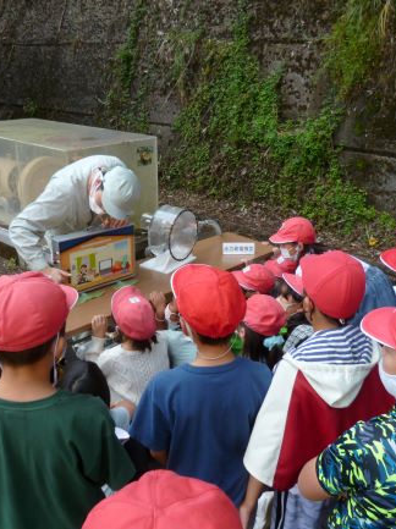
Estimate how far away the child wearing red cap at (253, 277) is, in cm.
296.5
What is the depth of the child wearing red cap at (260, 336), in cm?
245.5
